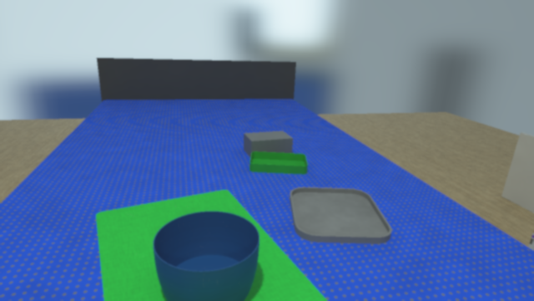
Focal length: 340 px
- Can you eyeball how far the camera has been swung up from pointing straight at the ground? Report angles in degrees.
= 71
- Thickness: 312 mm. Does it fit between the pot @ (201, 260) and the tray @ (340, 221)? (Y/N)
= N
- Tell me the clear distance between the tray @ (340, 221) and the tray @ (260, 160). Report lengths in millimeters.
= 122
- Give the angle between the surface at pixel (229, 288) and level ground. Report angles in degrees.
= 85
